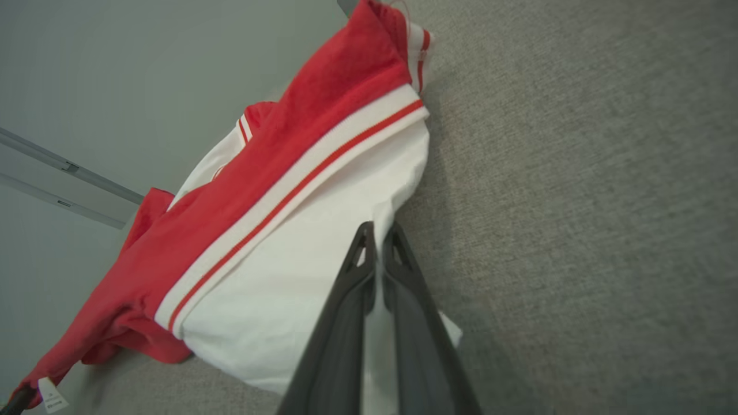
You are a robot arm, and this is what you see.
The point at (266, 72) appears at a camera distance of 65.3 cm.
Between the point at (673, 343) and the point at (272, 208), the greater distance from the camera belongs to the point at (272, 208).
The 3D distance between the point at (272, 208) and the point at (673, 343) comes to 14.2 cm.
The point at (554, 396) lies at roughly 7.6 cm from the camera.
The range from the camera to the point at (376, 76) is 12.2 cm.
